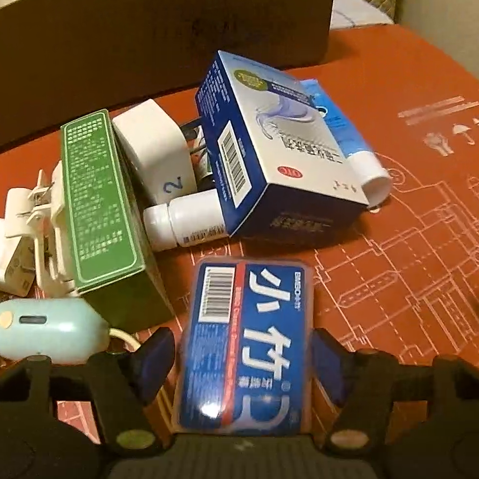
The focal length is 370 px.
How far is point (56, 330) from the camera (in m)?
0.153
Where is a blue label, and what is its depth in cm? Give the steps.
Pixel: (243, 367)
Edges: (187, 342), (305, 353)
Apparent size = sqrt((305 - 187)**2 + (353 - 342)**2) = 119 px
Real size ~ 4.6 cm
Depth = focal length * real size / apparent size = 370 * 4.6 / 119 = 14.3 cm
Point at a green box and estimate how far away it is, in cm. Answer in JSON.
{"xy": [116, 272], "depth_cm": 13.9}
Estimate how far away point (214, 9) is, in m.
0.232
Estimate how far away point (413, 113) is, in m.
0.270
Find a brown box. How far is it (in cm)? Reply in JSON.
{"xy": [86, 27], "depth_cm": 20.8}
